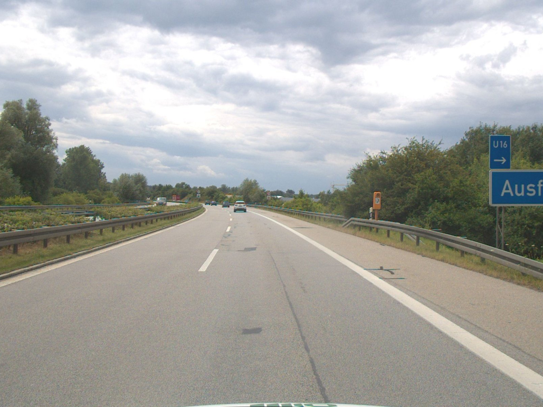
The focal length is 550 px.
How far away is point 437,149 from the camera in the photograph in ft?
107

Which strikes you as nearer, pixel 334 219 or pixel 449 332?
pixel 449 332

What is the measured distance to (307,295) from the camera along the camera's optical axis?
364 inches

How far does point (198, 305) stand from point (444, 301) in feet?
12.6

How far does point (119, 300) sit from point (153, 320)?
182cm

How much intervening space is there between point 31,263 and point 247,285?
227 inches

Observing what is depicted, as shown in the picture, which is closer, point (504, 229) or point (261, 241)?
point (261, 241)

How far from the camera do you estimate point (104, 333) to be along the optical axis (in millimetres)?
6549

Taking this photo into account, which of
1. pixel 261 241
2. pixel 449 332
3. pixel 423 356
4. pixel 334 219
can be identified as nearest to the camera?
pixel 423 356

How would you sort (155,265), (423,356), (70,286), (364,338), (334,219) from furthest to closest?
(334,219) > (155,265) > (70,286) > (364,338) > (423,356)

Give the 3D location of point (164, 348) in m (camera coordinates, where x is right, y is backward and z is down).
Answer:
(-1.14, -5.83, 1.47)

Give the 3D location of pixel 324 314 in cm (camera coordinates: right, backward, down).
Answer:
(75, -768, 148)

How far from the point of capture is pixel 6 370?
5038 mm

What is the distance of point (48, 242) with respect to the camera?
15.6 meters

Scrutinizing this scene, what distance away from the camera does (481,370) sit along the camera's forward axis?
5.08 meters

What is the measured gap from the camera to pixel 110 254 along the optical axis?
16.7 metres

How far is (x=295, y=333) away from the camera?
6.55 meters

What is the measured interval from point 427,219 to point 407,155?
6152mm

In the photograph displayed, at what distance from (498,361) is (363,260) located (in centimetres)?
948

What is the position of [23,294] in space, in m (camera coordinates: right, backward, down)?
(-4.24, -9.32, 1.48)

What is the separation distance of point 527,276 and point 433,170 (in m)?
19.6

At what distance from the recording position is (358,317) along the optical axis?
294 inches
